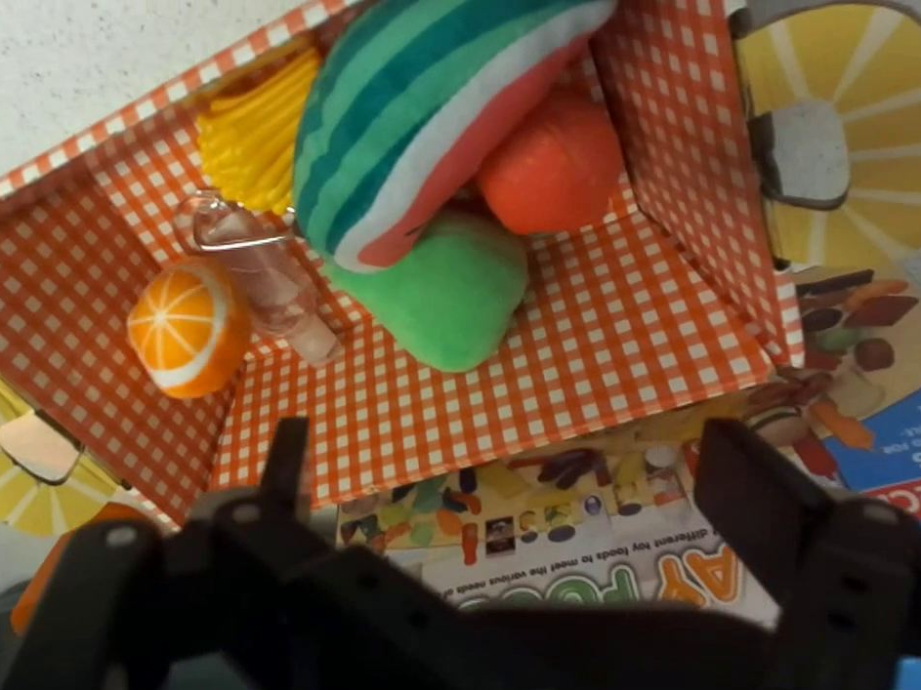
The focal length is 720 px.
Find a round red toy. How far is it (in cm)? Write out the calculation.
Position in the image: (558, 166)
Edges: (508, 227), (610, 120)
Apparent span = sqrt((610 - 508)^2 + (227 - 120)^2) = 148 px
Real span ≈ 5.0 cm
Depth = focal length * real span / apparent span = 720 * 5.0 / 148 = 24.3 cm
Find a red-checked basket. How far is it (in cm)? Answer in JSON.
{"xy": [572, 321], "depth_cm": 29.5}
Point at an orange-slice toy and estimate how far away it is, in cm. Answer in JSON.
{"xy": [189, 326], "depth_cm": 29.6}
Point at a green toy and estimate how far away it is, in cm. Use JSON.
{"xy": [460, 294], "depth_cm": 27.3}
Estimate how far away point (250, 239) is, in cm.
31.5
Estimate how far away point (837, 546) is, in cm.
10.0
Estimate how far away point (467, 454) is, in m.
0.28
